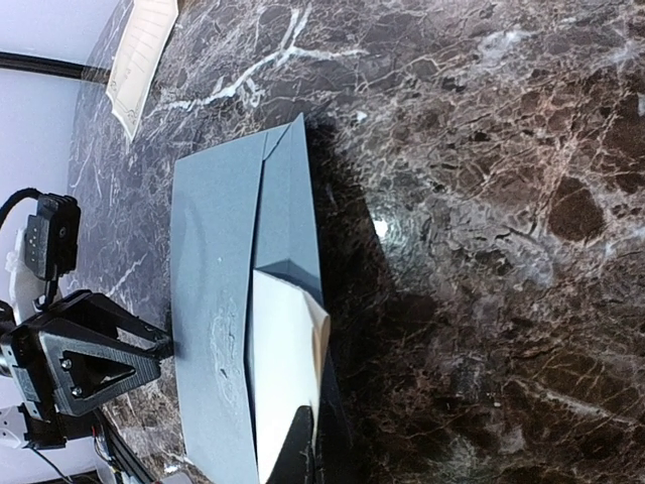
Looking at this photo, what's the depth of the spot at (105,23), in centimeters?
52.7
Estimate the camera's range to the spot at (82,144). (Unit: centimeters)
50.3
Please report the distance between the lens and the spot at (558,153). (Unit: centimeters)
7.5
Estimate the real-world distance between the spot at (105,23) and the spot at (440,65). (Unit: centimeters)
75.1
